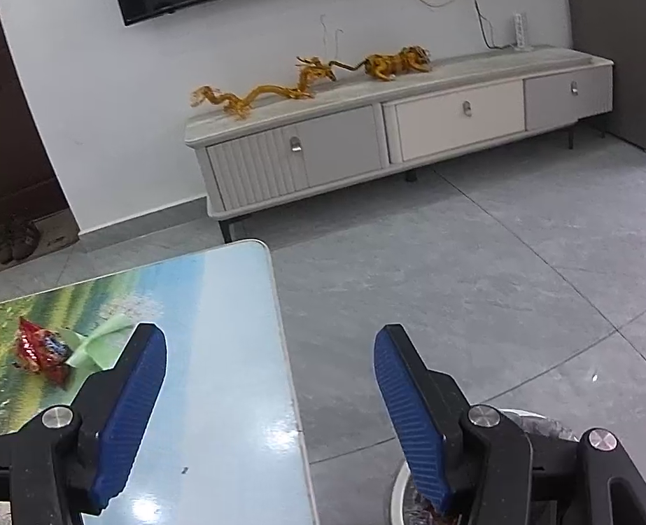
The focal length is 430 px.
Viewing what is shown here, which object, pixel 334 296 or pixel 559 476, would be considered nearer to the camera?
pixel 559 476

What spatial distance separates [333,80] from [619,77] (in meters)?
1.348

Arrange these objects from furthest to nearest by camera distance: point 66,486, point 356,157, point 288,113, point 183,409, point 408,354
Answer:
point 356,157 > point 288,113 > point 183,409 > point 408,354 > point 66,486

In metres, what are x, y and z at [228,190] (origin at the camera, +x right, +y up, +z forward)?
(-0.305, 0.232, 1.362)

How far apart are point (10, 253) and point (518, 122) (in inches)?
92.45

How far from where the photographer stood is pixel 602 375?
2.564ft

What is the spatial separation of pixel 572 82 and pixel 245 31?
4.385ft

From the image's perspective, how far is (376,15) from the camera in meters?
1.437

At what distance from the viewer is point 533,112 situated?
1.497 meters

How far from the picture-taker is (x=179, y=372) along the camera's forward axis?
1.284ft

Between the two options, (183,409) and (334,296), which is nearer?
(183,409)

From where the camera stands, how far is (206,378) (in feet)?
1.251

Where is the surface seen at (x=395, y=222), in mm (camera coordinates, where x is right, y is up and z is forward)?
(245, 133, 1441)

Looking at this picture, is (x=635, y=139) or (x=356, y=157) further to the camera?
(x=635, y=139)

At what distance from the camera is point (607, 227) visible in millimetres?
1181

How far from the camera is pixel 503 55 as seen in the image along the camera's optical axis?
155.7 cm

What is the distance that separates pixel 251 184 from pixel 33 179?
1.505 meters

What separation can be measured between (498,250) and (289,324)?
2.129ft

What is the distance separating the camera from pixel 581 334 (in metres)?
0.889

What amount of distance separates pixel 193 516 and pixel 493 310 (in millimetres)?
921

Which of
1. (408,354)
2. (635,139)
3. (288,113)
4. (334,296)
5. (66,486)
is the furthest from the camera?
(635,139)

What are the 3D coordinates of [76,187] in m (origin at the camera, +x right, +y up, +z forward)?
(-0.988, 0.291, 1.513)

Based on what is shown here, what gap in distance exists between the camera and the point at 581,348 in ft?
2.808
